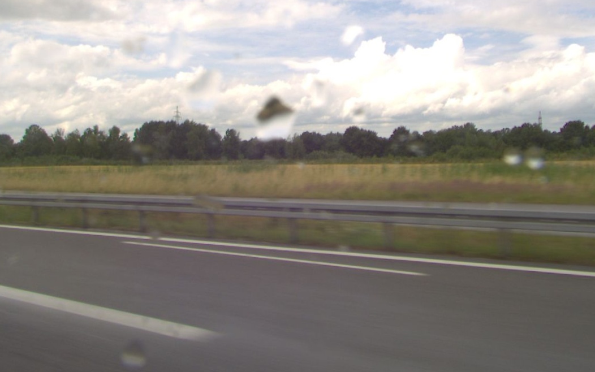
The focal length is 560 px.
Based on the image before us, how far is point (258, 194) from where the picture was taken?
938 inches

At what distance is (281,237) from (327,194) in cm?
1143

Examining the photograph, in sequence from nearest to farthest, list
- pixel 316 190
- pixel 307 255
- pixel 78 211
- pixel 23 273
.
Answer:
1. pixel 23 273
2. pixel 307 255
3. pixel 78 211
4. pixel 316 190

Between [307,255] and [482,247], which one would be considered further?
[482,247]

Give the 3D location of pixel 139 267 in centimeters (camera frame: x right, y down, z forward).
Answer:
(-236, 116, 822)

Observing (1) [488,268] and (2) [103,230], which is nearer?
(1) [488,268]

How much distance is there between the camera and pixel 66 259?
29.1 ft

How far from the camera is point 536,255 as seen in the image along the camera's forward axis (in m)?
9.63

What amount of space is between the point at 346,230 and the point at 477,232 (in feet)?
8.67

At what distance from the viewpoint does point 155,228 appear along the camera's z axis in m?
13.4

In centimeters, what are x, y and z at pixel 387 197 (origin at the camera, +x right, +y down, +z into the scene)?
(333, 40, 2092)

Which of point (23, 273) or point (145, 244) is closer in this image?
point (23, 273)

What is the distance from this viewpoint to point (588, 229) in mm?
9028

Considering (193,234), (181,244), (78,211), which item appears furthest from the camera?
(78,211)

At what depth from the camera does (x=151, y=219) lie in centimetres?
1378

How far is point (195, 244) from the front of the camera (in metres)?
10.6

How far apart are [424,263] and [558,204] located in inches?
424

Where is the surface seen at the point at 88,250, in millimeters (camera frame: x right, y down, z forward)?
(-3775, 1115, 9895)

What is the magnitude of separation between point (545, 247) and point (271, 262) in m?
5.77

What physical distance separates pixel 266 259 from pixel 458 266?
9.67ft

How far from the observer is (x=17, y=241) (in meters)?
10.8

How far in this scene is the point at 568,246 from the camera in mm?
10355

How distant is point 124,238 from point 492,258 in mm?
7200
